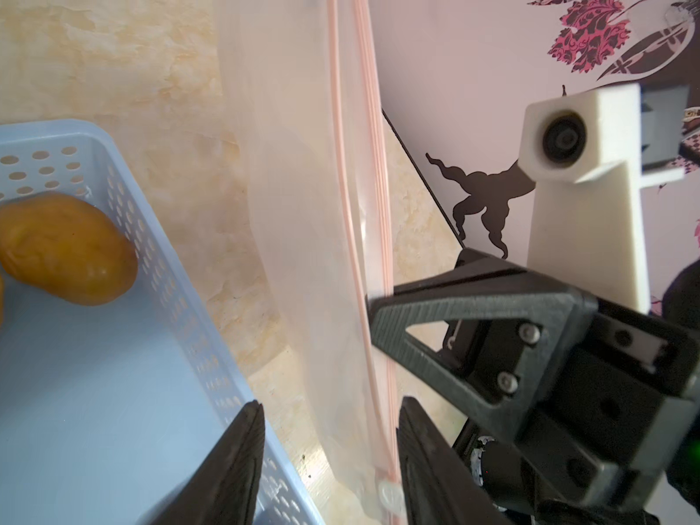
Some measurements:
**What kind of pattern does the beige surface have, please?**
A marbled, stone-like pattern

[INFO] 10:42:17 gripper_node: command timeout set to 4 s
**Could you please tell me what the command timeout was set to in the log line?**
The command timeout was set to 4 s.

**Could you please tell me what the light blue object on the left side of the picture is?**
It is a plastic basket with holes in its sides.

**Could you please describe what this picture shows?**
A black robotic gripper holds the edge of a translucent plastic bag with pinkish seal lines, next to a light blue basket with a rounded yellow-brown item in it, on a beige surface.

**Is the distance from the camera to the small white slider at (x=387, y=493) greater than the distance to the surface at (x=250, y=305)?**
no

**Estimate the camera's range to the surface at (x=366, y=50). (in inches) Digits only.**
3.2

